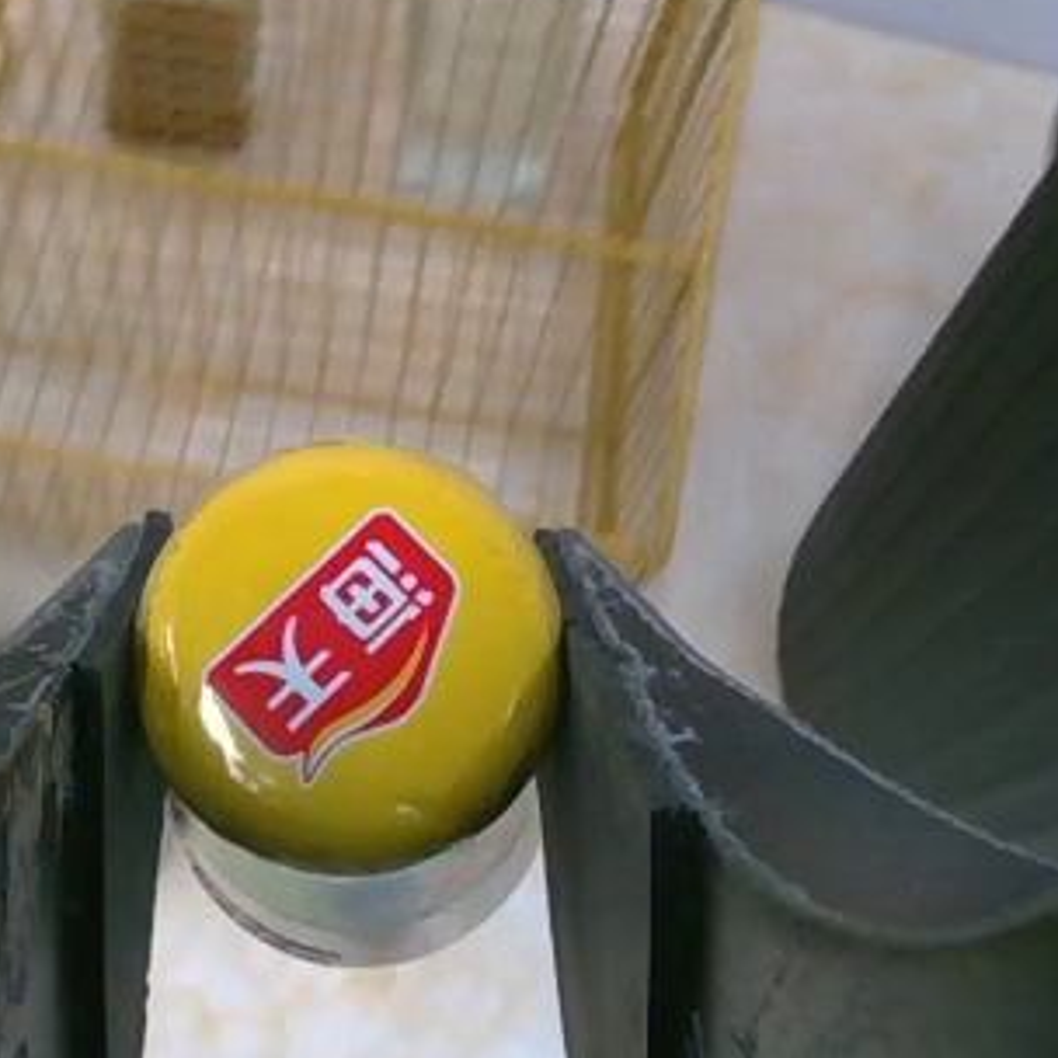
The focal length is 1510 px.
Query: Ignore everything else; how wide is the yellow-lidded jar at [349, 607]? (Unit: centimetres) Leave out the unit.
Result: 3.1
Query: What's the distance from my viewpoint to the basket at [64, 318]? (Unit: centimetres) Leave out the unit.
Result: 55.4
